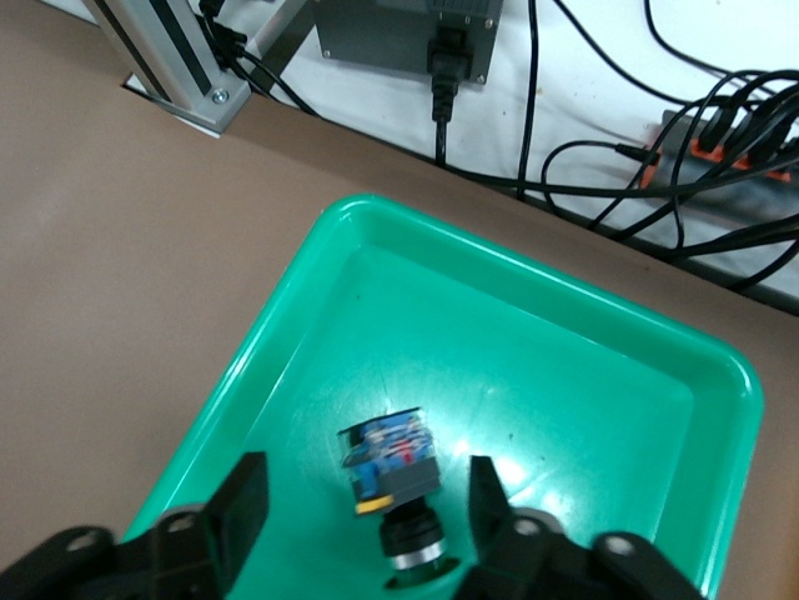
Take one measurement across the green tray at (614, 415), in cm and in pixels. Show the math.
Physical size ≈ 25.2 cm
Edges: (231, 364), (720, 574)
Apparent size = √((720 - 231)² + (574 - 364)²) = 532 px
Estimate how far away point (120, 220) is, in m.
0.311
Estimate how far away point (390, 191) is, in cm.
31.2
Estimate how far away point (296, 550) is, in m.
0.245
